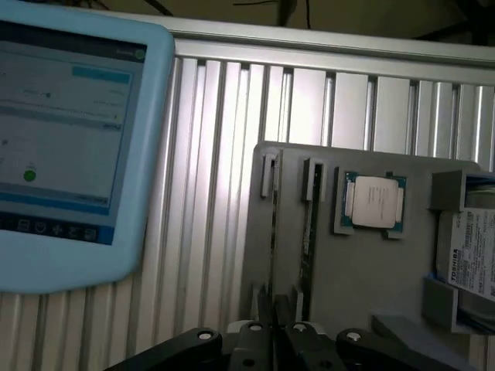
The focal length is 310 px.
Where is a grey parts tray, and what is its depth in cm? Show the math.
Pixel: (354, 276)
Opposite edges: (246, 234), (433, 252)
Size in pixels = √((433 − 246)² + (252 − 234)²) = 188 px
Physical size ≈ 16.8 cm
Distance from the camera = focal length × physical size ÷ size in pixels = 310 × 16.8 ÷ 188 = 27.7 cm
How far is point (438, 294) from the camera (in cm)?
24.6
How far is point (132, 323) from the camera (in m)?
0.27
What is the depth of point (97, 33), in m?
0.24
